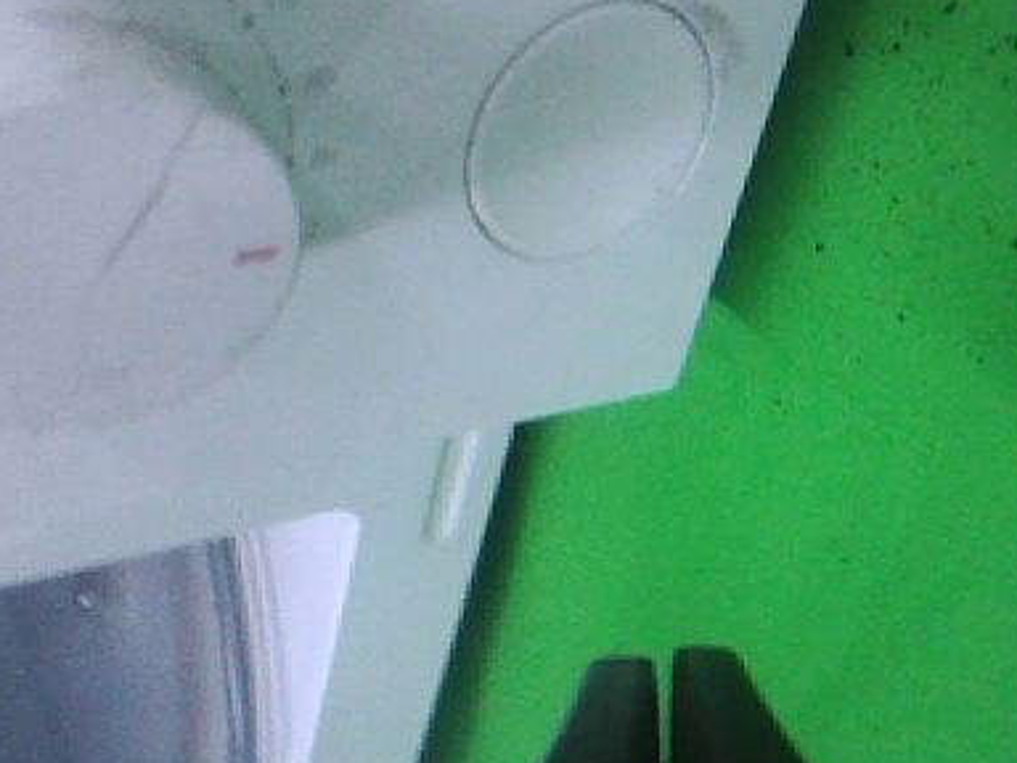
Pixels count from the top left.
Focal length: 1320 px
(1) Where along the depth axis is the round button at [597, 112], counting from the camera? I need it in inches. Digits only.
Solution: 6.2
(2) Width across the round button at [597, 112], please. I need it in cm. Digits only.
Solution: 3.4
